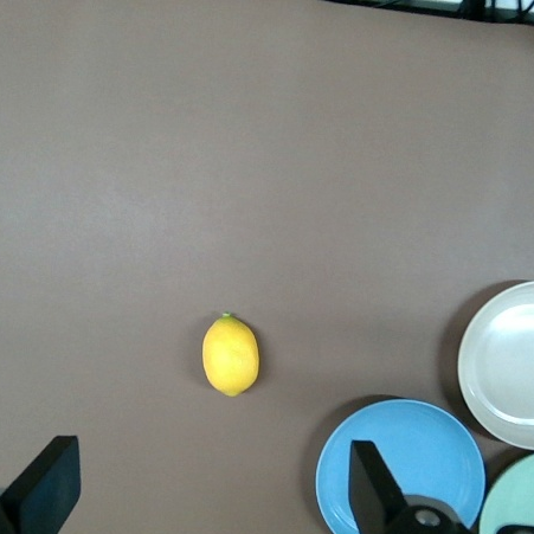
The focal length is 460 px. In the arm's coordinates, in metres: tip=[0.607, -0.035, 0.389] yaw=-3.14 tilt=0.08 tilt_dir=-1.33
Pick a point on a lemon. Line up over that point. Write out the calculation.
Lemon: at (231, 349)
Going straight down, the gripper lands at: (241, 343)
Error right in the image: about -0.011 m
Error up in the image: about -0.006 m
Image right, in the arm's axes = (cos(yaw), sin(yaw)) = (cos(-3.14), sin(-3.14)) = (-1.000, -0.002)
Image up, in the arm's axes = (-sin(yaw), cos(yaw)) = (0.002, -1.000)
Move = error right * image right + error up * image up = -0.011 * (-1.000, -0.002) + (-0.006) * (0.002, -1.000) = (0.011, 0.006) m
New position = tip + move = (0.607, -0.035) + (0.011, 0.006) = (0.618, -0.029) m
Distance to move = sqrt(0.011^2 + 0.006^2) = 0.013 m
Lined up before moving (within 0.02 m)? 0.013 < 0.02, so yes
